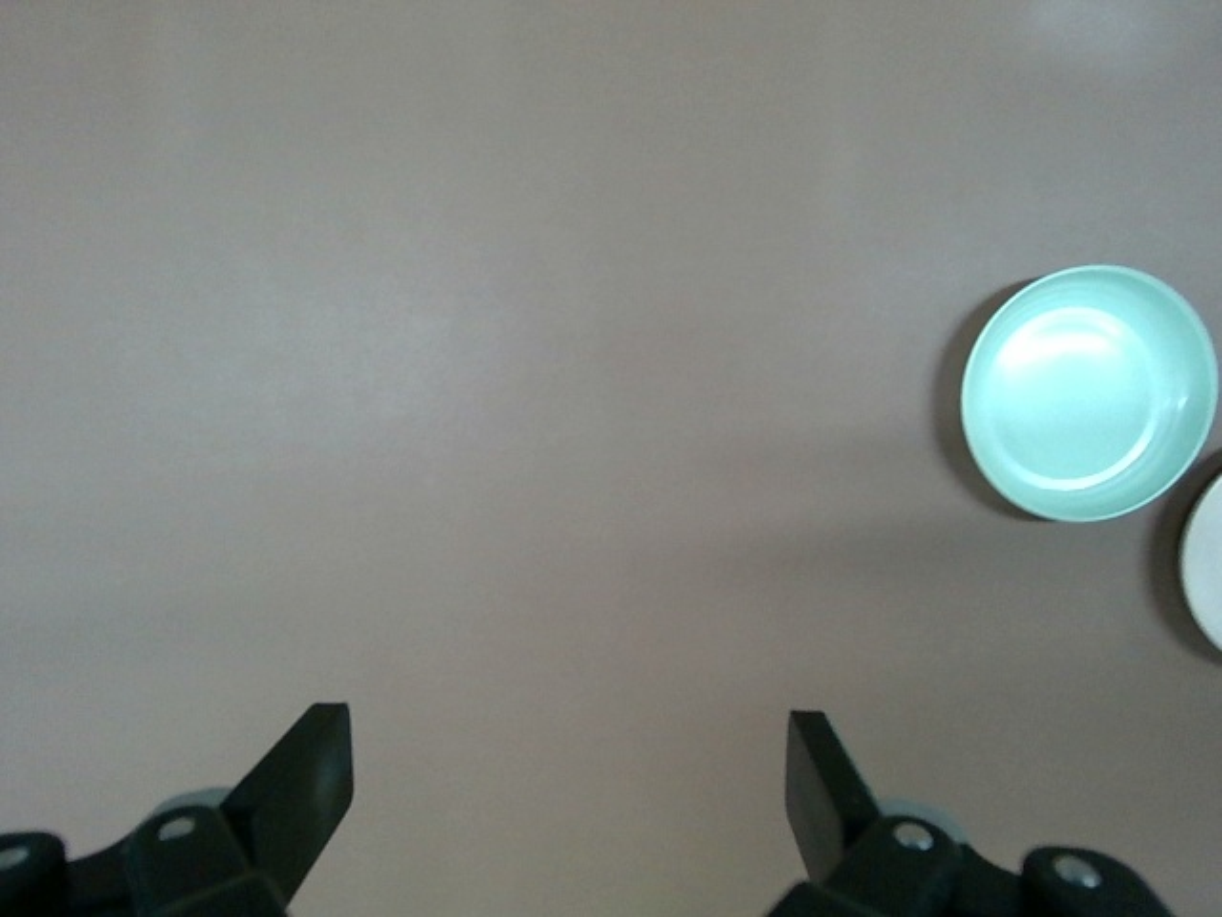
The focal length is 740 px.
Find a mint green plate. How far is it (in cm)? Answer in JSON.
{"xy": [1093, 371], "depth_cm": 58.7}
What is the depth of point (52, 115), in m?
0.572
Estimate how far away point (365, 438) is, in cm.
59.9
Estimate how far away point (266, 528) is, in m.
0.606
